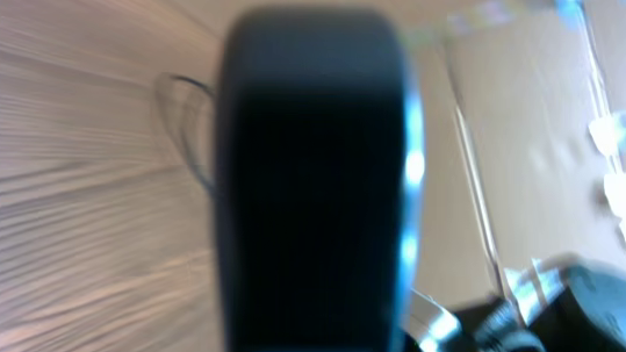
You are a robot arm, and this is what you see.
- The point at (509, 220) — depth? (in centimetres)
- about 95 cm
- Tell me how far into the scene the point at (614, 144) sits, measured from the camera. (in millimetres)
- about 893 mm
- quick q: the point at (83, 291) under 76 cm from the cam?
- yes
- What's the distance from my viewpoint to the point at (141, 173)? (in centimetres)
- about 42 cm
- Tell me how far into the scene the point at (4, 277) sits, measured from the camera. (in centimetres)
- about 26 cm
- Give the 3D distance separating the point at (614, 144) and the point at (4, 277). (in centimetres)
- about 113 cm
